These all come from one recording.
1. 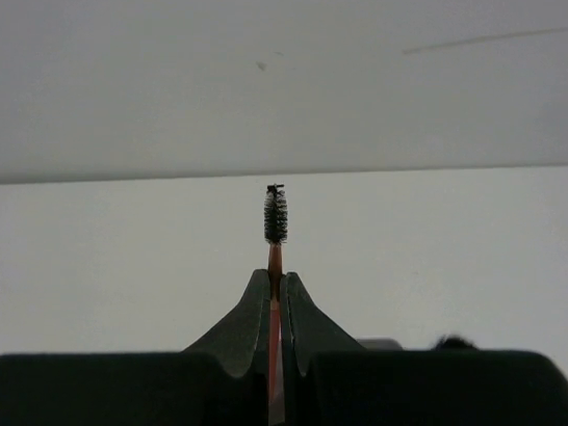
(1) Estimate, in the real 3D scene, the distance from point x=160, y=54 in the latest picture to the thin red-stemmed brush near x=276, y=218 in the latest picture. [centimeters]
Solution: 33.9 centimetres
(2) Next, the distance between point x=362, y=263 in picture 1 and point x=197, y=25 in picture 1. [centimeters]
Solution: 26.8 centimetres
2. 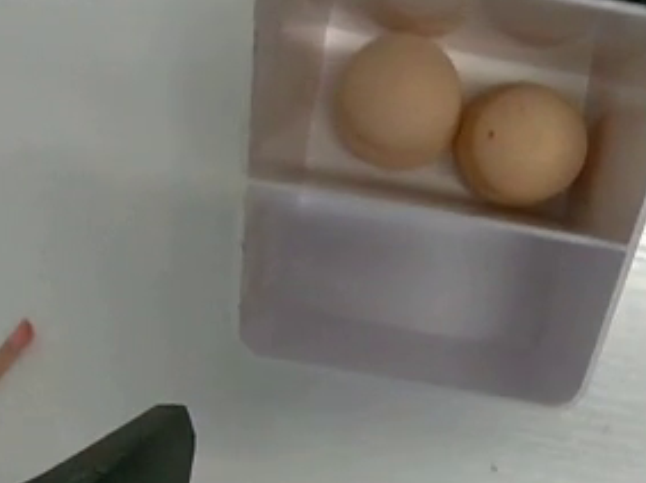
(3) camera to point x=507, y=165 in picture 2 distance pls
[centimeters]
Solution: 24.5 centimetres
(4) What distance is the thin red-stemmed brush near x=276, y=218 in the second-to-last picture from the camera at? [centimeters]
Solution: 12.7 centimetres
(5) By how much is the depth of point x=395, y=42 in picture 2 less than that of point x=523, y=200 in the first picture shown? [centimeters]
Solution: 14.8 centimetres
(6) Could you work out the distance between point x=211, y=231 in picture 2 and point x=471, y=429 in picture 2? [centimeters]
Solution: 11.1 centimetres
